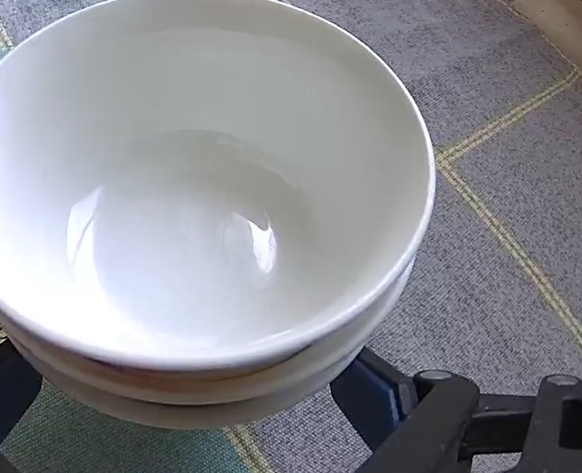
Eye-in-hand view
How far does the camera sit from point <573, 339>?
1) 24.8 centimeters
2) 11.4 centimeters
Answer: 1
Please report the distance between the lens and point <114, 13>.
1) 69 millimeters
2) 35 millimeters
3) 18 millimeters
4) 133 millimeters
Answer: 4
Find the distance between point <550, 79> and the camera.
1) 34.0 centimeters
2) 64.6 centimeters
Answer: 1
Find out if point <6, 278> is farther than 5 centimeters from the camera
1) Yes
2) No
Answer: 1
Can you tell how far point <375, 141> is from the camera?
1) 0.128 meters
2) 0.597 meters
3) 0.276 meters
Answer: 1
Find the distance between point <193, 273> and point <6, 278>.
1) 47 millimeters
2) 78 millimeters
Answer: 1
